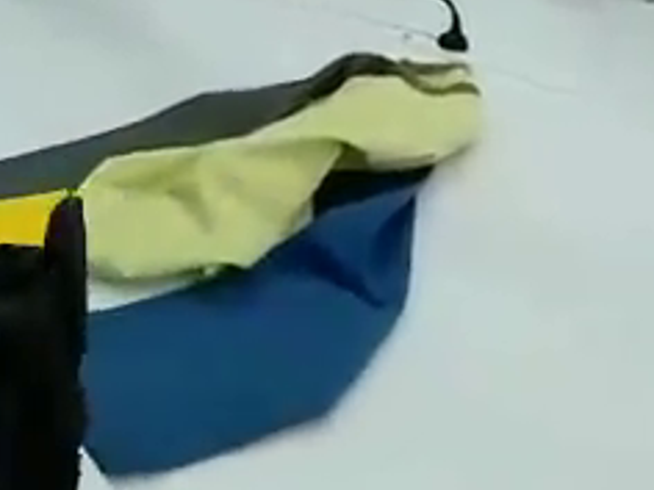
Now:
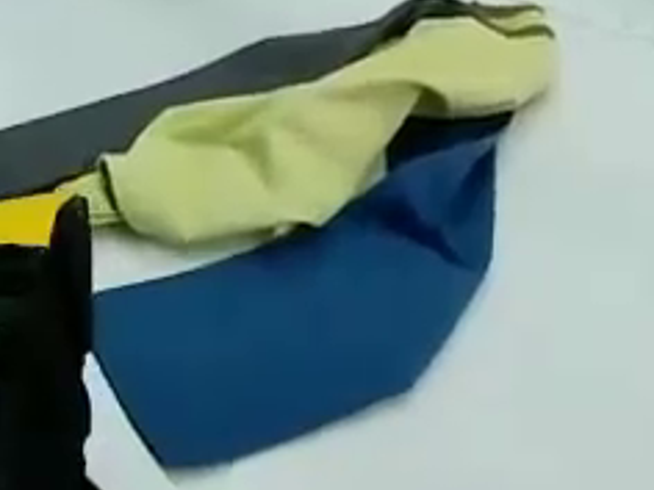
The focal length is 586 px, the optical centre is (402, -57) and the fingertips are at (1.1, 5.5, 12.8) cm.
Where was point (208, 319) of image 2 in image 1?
[146, 347]
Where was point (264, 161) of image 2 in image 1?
[198, 208]
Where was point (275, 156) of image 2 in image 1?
[208, 203]
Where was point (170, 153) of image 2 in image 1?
[111, 198]
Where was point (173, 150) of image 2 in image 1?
[113, 196]
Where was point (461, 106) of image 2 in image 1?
[381, 161]
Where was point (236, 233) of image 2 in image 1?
[171, 272]
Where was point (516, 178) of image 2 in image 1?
[436, 227]
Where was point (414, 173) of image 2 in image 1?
[338, 221]
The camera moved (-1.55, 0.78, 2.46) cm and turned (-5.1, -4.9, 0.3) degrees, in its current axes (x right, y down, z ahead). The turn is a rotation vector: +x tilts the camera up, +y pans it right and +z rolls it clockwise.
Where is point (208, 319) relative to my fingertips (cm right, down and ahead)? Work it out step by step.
Same point in image 1: (146, 347)
Lens distortion: too large to triangulate
Depth: about 19.0 cm
Right of the camera: about -7.8 cm
Down from the camera: about 15.1 cm
From the fingertips = (right, down, depth) - fingertips = (-7.8, 15.1, 19.0) - (1.1, 5.5, 12.8) = (-8.9, 9.6, 6.2) cm
Between the fingers? no
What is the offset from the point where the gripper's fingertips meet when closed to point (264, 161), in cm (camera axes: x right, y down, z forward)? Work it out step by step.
Same point in image 1: (198, 208)
Lens distortion: too large to triangulate
Depth: about 25.8 cm
Right of the camera: about -6.5 cm
Down from the camera: about 10.4 cm
From the fingertips = (right, down, depth) - fingertips = (-6.5, 10.4, 25.8) - (1.1, 5.5, 12.8) = (-7.6, 4.9, 13.0) cm
Between the fingers? no
